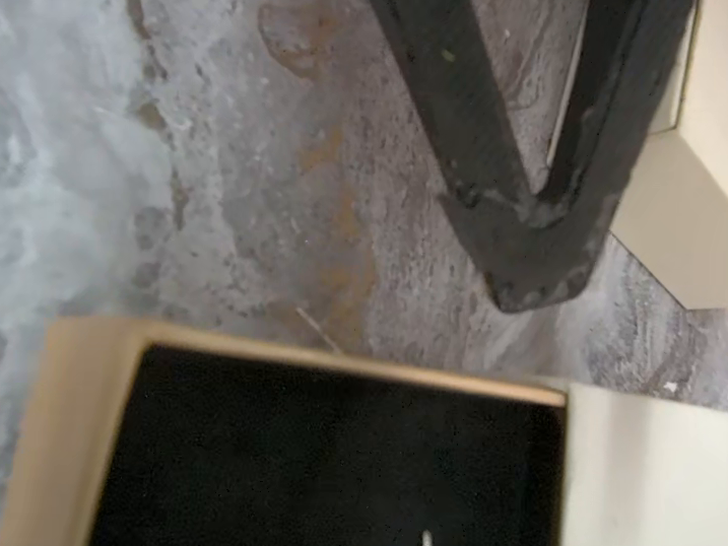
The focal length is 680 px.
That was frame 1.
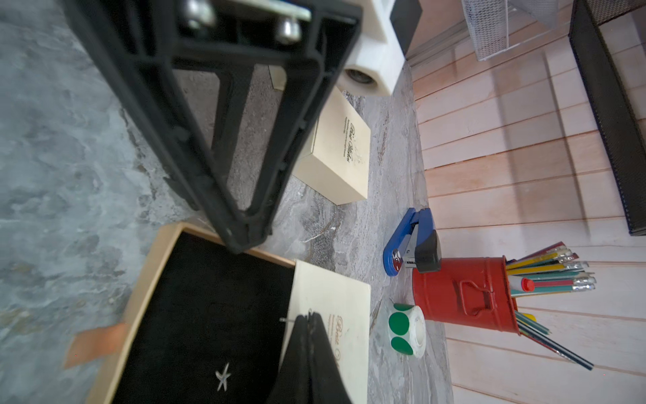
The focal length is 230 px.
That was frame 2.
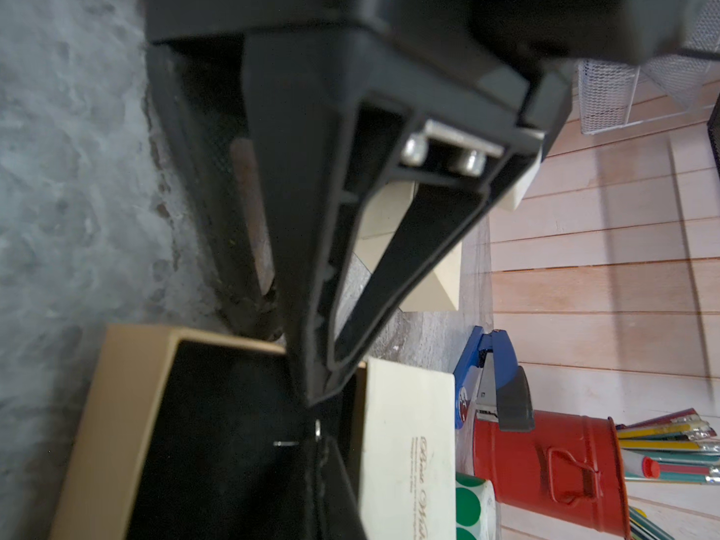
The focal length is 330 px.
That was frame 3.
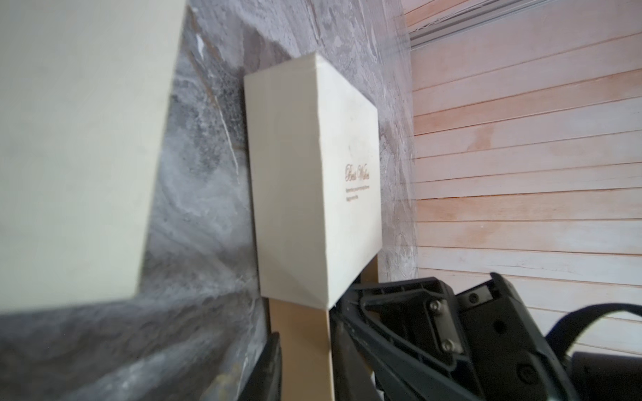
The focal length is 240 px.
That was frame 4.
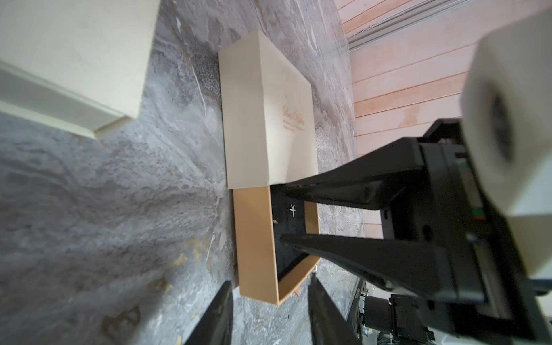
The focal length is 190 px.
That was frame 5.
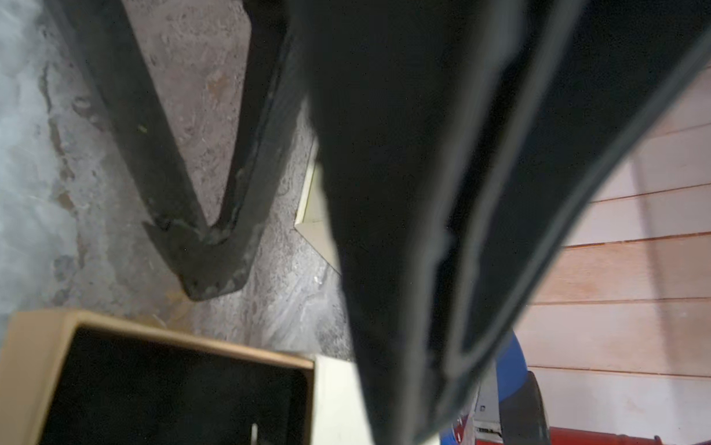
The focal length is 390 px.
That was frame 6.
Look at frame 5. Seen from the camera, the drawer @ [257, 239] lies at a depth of 125 mm.
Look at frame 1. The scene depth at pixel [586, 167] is 90 mm.
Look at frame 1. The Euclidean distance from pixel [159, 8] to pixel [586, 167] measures 67 mm.
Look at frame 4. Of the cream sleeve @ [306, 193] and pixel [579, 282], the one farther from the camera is pixel [579, 282].
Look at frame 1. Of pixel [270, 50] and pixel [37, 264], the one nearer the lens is pixel [37, 264].
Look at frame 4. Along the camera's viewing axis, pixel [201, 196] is 84 mm out.
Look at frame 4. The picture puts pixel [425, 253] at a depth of 745 mm.
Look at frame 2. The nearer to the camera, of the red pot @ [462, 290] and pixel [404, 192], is the red pot @ [462, 290].
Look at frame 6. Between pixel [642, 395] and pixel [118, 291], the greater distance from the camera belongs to pixel [642, 395].
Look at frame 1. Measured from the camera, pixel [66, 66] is 97 mm away.
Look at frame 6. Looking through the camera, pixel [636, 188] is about 567 mm away.
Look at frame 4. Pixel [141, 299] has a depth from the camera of 66 mm.
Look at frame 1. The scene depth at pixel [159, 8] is 105 mm.
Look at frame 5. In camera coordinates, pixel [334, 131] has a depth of 404 mm.
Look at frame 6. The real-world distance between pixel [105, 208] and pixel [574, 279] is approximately 566 mm.
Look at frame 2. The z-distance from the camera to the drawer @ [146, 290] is 96 mm.
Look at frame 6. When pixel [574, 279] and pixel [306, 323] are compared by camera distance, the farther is pixel [574, 279].
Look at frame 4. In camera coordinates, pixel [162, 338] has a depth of 70 mm.
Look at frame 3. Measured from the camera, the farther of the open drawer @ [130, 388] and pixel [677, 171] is pixel [677, 171].
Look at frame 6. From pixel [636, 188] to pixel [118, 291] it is 612 mm.
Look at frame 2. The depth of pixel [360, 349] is 165 mm.
